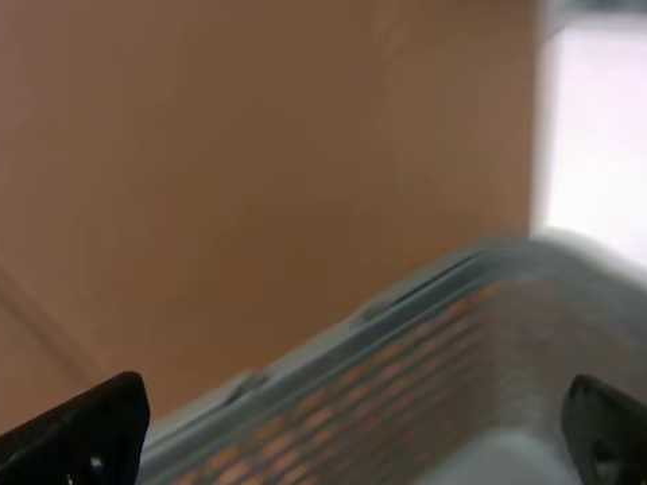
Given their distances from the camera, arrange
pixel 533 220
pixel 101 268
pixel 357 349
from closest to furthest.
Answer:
pixel 357 349 → pixel 101 268 → pixel 533 220

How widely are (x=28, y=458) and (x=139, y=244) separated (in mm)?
340

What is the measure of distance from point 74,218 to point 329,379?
0.770ft

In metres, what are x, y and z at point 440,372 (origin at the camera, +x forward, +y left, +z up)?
(0.383, -0.104, -0.116)

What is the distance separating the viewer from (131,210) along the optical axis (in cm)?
37.1

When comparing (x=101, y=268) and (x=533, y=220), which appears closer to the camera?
(x=101, y=268)

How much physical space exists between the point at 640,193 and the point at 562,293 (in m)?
0.263

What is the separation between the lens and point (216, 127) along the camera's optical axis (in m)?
0.377

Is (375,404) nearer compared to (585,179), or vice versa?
(375,404)

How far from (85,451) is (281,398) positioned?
24.4cm

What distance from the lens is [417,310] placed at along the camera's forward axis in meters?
0.341

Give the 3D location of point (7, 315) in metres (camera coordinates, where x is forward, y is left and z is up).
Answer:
(0.363, 0.251, -0.059)

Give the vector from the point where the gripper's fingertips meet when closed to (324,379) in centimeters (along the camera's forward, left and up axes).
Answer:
(22.9, 0.5, -6.7)

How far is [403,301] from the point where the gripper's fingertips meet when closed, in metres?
0.249

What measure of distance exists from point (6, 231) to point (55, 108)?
0.100 meters

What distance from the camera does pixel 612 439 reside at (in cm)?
7.3

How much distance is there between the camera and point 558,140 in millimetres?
566

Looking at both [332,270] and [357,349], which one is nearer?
[357,349]

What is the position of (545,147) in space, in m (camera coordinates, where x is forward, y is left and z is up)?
(0.583, -0.306, 0.131)

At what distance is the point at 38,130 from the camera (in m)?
0.323

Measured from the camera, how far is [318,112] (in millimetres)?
414

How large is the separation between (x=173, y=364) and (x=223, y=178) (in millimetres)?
196

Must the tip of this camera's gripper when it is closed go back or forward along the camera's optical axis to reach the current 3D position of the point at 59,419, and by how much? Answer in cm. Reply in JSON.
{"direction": "back", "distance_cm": 2.1}

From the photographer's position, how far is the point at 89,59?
321mm

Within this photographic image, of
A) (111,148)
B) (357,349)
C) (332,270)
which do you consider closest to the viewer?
(357,349)

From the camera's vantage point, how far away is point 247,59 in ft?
1.211

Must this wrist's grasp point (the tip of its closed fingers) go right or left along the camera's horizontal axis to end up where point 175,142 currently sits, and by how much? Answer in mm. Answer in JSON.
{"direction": "left", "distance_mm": 126}
